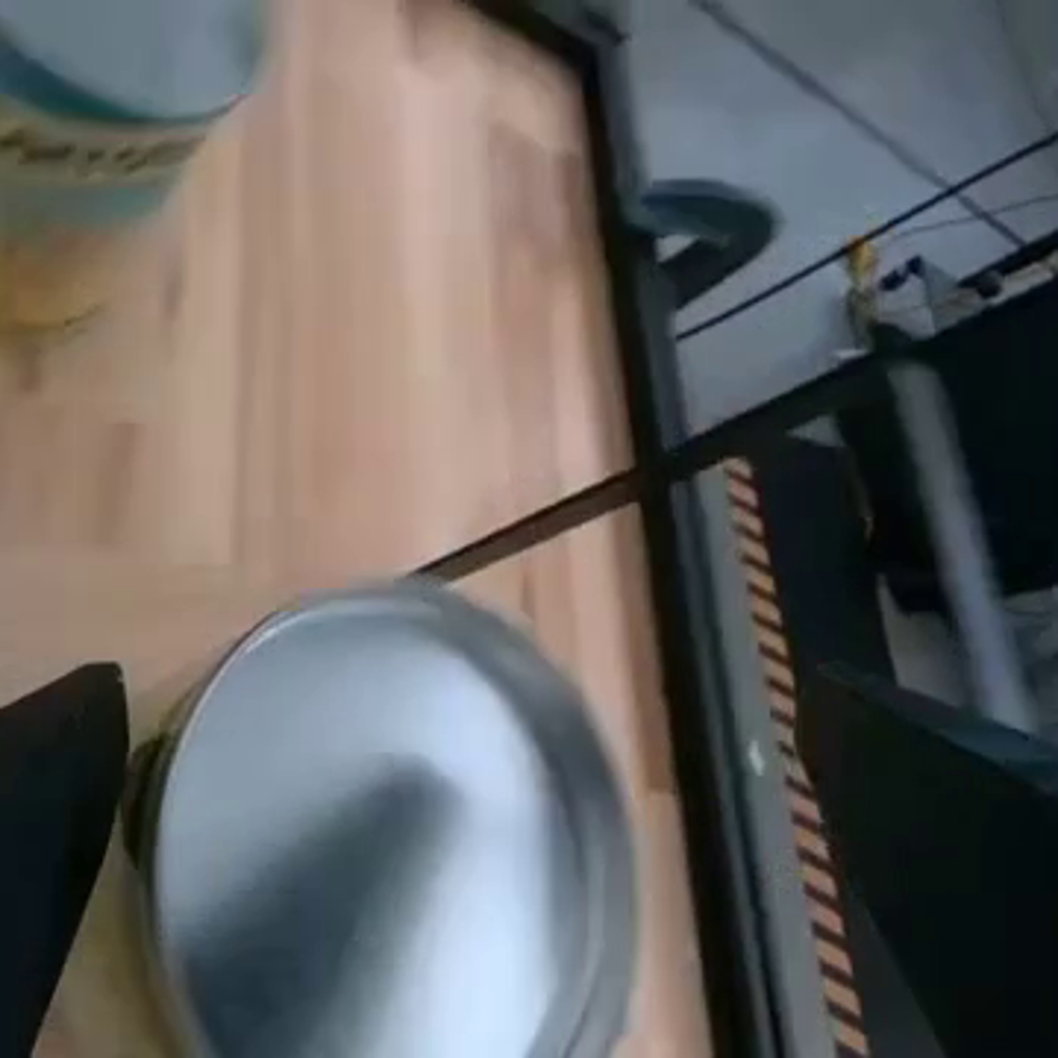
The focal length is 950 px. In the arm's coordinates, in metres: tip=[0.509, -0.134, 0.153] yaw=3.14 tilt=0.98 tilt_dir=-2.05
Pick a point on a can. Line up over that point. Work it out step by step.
Can: pixel (63, 98)
Spot straight below the gripper: (62, 857)
Error right in the image ≈ -0.050 m
Error up in the image ≈ 0.122 m
Image right, in the arm's axes = (cos(yaw), sin(yaw)) = (cos(3.14), sin(3.14)) = (-1.000, 0.002)
Image up, in the arm's axes = (-sin(yaw), cos(yaw)) = (-0.002, -1.000)
Move = error right × image right + error up × image up = -0.050 × (-1.000, 0.002) + 0.122 × (-0.002, -1.000) = (0.050, -0.122) m
New position = tip + move = (0.509, -0.134) + (0.050, -0.122) = (0.559, -0.256) m
Length of the move = √(0.050² + (-0.122)²) = 0.132 m
Already lined up (within 0.02 m)? 0.132 ≥ 0.02, so no
